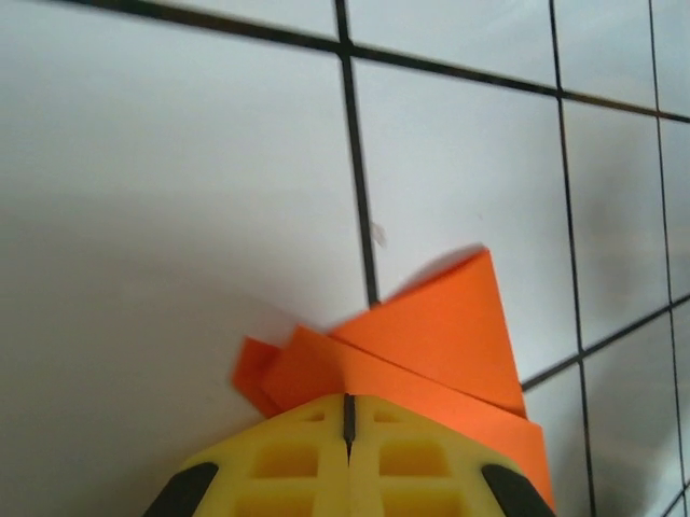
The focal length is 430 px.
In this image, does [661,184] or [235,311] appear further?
[661,184]

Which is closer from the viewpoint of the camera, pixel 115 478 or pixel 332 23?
pixel 115 478

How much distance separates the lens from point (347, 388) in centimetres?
9.7

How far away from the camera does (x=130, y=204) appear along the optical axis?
72mm

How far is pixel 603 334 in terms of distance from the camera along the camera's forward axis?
175 mm

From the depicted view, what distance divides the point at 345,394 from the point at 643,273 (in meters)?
0.182

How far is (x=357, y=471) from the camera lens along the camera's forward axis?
0.062 m

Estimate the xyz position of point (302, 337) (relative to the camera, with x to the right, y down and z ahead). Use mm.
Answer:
(-9, 16, 91)

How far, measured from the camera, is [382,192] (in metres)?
0.105

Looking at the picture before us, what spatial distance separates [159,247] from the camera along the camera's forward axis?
0.075 m

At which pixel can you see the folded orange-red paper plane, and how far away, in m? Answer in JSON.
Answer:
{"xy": [432, 346], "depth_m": 0.112}

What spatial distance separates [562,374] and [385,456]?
0.365 feet

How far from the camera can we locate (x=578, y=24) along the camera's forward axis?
0.167 meters

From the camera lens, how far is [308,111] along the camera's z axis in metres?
0.093

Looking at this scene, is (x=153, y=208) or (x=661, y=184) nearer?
(x=153, y=208)

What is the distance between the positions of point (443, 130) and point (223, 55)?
0.063 metres

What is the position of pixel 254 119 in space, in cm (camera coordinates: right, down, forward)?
(-1.8, -2.9, 8.6)

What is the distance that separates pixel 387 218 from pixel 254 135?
38 mm
